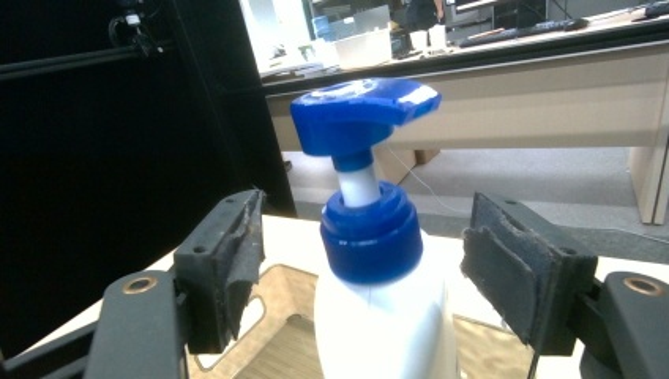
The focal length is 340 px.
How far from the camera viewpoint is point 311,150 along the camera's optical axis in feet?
0.350

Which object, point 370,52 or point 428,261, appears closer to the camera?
point 428,261

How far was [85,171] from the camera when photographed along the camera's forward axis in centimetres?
115.6

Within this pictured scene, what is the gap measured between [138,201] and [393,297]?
141.1 centimetres

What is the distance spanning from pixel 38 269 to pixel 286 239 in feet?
3.291

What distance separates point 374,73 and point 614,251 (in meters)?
1.042

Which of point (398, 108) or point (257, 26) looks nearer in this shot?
point (398, 108)

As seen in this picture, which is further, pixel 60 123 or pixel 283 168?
pixel 283 168

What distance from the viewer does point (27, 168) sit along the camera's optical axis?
103.5 cm

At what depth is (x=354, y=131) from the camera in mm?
98

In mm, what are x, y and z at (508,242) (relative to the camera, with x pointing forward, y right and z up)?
(84, 43, -13)

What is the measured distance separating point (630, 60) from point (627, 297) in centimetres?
143.2

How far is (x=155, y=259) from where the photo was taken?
137.2 cm

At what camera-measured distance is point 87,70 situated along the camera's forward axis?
113.8 centimetres

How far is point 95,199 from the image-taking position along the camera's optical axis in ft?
3.889

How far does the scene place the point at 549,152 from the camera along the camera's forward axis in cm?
197.5

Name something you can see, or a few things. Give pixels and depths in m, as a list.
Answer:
- blue collar (368, 240): 0.112 m

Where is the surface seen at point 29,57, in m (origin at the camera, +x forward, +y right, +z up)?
(1.032, -0.923, 0.399)
